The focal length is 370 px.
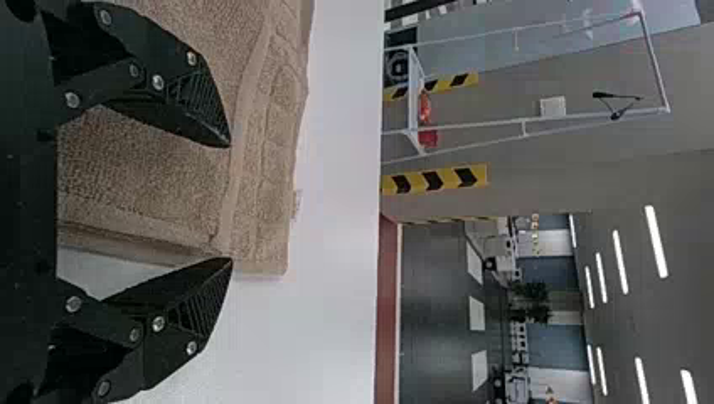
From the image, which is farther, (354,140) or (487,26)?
(487,26)

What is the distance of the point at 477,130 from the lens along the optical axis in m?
2.137

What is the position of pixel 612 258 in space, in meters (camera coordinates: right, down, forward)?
(5.301, 1.233, 7.699)

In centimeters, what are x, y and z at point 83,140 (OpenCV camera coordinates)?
(-11.4, -2.4, 14.8)

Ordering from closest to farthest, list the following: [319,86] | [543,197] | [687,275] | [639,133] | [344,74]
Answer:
[319,86] < [344,74] < [639,133] < [543,197] < [687,275]

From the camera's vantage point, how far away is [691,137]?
165.8cm

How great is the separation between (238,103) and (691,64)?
2344 mm

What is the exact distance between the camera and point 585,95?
1.937 metres

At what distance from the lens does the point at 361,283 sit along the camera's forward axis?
381mm

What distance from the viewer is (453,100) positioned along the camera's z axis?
7.451 ft

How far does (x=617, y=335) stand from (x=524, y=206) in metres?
7.437

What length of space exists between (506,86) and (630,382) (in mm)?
7599

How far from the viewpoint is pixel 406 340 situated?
10.036 feet

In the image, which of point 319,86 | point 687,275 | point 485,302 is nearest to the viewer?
point 319,86

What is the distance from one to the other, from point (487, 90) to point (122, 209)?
231.0 centimetres

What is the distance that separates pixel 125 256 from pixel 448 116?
2247mm

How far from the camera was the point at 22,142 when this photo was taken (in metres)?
0.095

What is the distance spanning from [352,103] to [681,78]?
6.948ft

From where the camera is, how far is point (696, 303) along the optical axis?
4.198m

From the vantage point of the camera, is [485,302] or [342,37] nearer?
[342,37]

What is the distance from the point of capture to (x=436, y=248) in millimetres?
4313

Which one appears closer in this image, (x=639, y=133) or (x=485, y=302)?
(x=639, y=133)

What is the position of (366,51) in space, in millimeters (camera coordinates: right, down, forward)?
(5, -185, 452)
